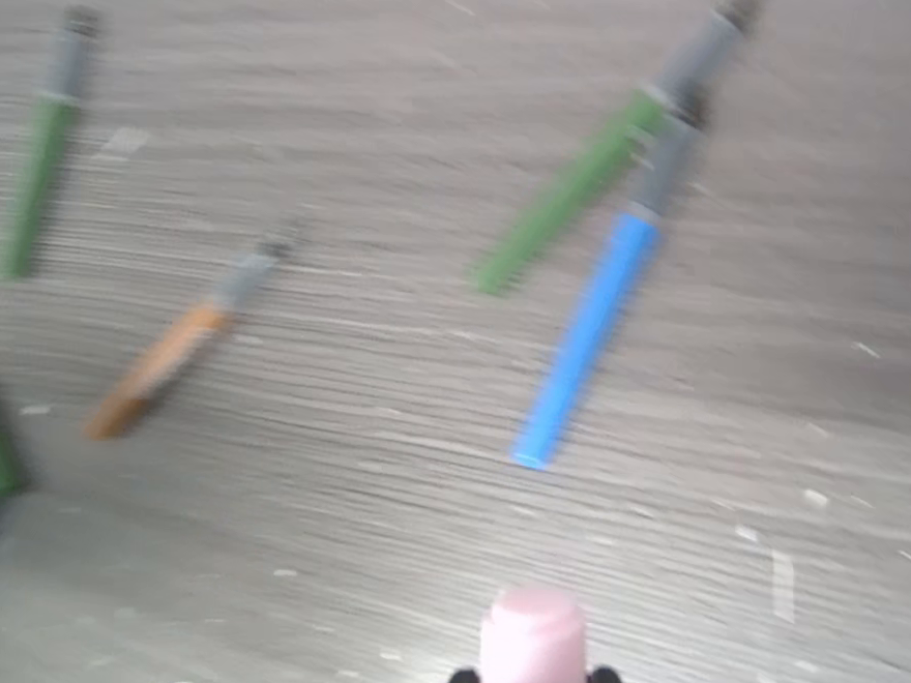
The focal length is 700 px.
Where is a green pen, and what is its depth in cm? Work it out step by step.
Position in the image: (63, 90)
Endpoints: (7, 279), (85, 8)
Apparent size = √((85 − 7)² + (279 − 8)²) = 282 px
Real size ≈ 12.6 cm
Depth = focal length × real size ÷ apparent size = 700 × 12.6 ÷ 282 = 31.3 cm
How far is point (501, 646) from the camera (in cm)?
8.8
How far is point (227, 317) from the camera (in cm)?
28.1
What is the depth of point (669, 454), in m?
0.21
